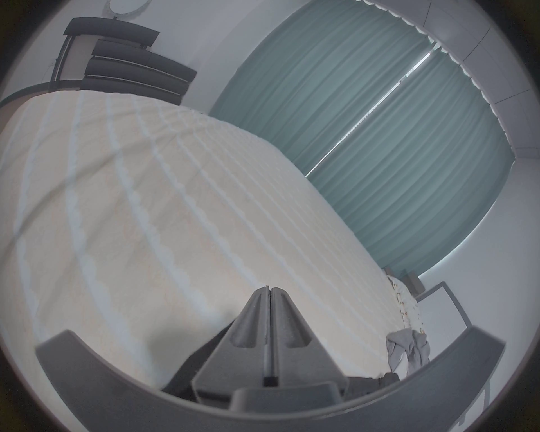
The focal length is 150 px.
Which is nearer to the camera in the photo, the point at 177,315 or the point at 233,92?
the point at 177,315

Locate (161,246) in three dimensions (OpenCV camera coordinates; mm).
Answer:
(-120, 33, 137)

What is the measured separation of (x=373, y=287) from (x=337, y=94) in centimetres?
162.1

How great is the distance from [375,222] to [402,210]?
30.3 centimetres

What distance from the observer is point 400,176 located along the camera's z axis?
3.407ft

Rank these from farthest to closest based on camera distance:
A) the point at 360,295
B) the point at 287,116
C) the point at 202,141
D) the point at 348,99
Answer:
the point at 287,116 → the point at 348,99 → the point at 360,295 → the point at 202,141

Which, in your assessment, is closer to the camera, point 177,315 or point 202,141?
point 177,315

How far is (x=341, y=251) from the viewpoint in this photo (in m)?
0.534

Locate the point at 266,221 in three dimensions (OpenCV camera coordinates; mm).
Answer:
(-6, 11, 315)

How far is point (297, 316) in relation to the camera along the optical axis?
0.063 m

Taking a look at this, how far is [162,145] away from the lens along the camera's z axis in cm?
23.0

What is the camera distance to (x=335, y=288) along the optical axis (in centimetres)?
32.3

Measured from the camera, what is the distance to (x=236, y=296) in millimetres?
161

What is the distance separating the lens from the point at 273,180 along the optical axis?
0.517m

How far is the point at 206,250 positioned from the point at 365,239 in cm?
156.7

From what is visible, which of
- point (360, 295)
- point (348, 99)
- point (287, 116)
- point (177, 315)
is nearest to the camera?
point (177, 315)

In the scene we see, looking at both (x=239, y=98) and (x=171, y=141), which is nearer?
(x=171, y=141)

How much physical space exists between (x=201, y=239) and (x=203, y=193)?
0.094 metres

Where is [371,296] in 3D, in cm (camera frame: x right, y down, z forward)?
(41.6, 32.9, 47.0)

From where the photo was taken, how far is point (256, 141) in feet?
2.723

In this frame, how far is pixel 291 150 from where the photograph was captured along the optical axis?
4.698ft

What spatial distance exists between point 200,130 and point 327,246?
0.558m

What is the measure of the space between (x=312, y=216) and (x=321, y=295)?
347 mm
